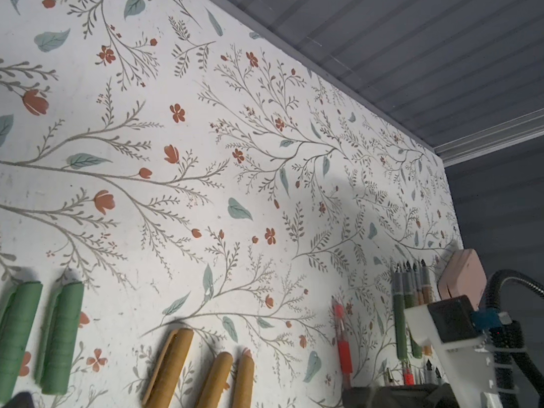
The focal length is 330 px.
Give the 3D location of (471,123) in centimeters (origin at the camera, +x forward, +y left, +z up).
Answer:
(80.5, -39.6, 15.4)

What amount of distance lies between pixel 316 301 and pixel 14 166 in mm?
300

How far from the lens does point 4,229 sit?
0.529 ft

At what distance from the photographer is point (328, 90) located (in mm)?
519

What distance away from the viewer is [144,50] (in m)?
0.273

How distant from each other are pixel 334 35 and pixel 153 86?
1.084 ft

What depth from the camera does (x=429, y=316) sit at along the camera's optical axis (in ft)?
0.993

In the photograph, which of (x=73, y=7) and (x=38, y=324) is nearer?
(x=38, y=324)

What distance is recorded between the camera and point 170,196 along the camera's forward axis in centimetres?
25.6

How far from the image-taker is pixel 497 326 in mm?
287

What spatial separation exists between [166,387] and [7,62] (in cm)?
22.1

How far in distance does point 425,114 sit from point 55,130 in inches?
28.13

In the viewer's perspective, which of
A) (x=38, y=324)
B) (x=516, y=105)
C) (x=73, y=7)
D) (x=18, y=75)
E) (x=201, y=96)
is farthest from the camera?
(x=516, y=105)

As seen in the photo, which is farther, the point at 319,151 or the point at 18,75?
the point at 319,151

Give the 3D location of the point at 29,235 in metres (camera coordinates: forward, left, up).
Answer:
(0.170, 0.142, -0.017)

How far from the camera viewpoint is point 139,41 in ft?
0.889

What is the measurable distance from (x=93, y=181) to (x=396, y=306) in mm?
425

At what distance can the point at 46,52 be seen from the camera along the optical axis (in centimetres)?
20.6

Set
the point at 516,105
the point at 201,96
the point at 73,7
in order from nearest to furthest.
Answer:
1. the point at 73,7
2. the point at 201,96
3. the point at 516,105

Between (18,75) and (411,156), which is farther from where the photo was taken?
(411,156)

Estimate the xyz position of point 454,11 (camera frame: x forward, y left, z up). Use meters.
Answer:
(0.509, -0.228, 0.235)

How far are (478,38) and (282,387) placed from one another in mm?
539

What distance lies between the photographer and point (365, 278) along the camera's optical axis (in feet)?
1.491
